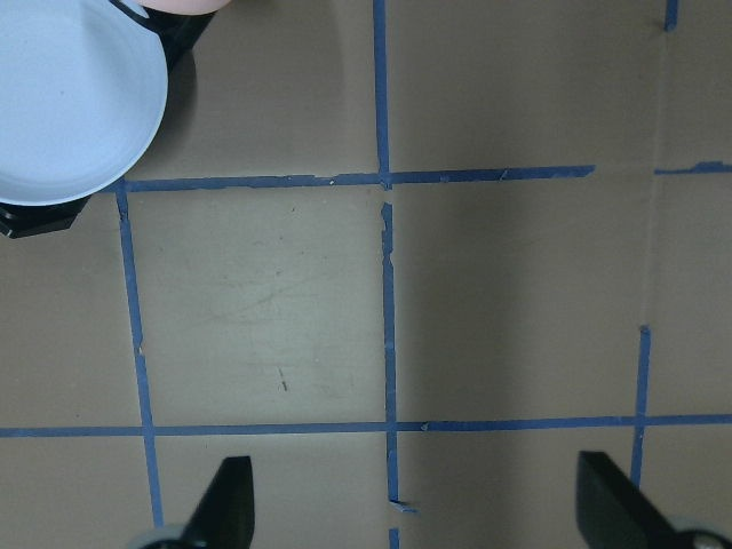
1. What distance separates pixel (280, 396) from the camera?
Its depth is about 51.5 cm.
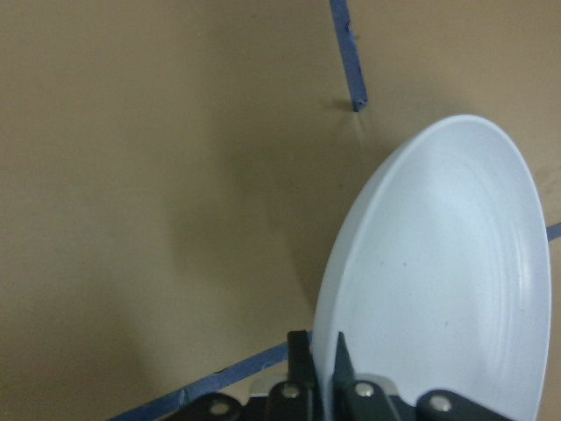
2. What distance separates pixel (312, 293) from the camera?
Its depth is about 22.8 cm.
